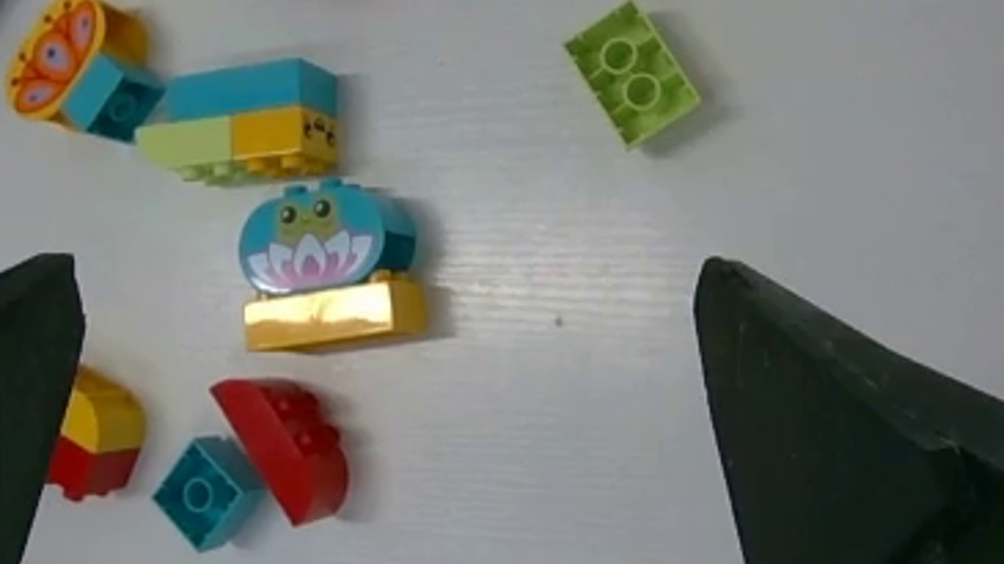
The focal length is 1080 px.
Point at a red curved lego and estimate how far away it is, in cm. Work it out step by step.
Position in the image: (281, 427)
Opposite edges: (255, 380), (334, 513)
Size in pixels = sqrt((334 - 255)^2 + (513 - 380)^2) = 155 px
True size: about 5.9 cm
Distance from the camera = focal length * true size / size in pixels = 1080 * 5.9 / 155 = 41.1 cm
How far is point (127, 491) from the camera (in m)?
0.463
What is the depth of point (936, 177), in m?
0.361
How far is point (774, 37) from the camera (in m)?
0.389
